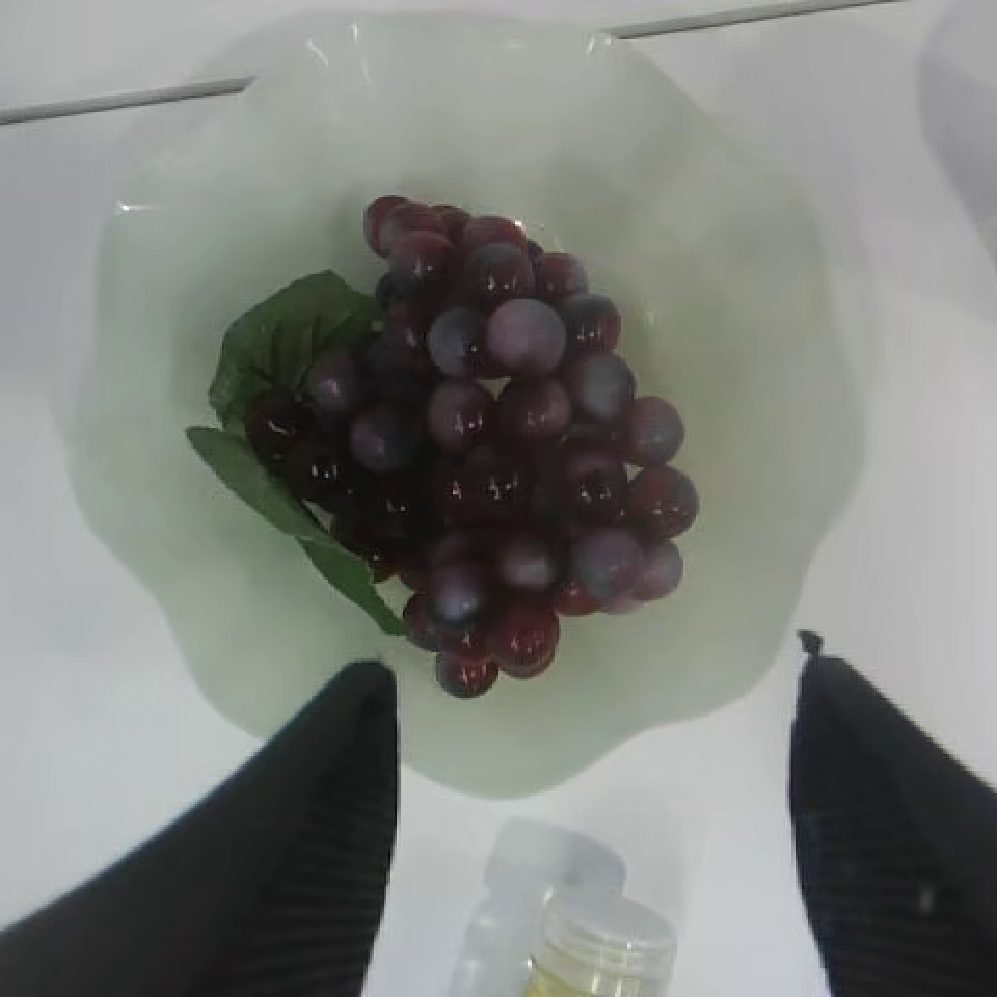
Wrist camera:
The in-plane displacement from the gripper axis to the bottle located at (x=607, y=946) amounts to 0.5 centimeters to the right and 15.6 centimeters down.
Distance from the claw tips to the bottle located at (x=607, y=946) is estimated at 19.7 centimeters.
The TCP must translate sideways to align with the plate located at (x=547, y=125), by 1.3 centimeters to the left.
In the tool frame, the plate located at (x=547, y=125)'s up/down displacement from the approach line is 5.7 centimeters up.
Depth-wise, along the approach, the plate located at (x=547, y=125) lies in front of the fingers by 22.6 centimeters.
